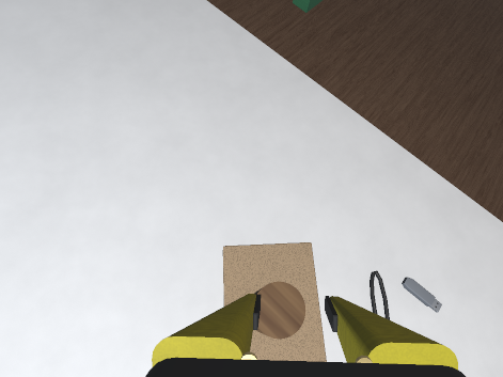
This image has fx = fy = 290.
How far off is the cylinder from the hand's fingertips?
8.9 cm

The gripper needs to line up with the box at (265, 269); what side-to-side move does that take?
Left by 2.1 cm

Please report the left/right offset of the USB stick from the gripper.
Right by 17.1 cm

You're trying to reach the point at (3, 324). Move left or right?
Left

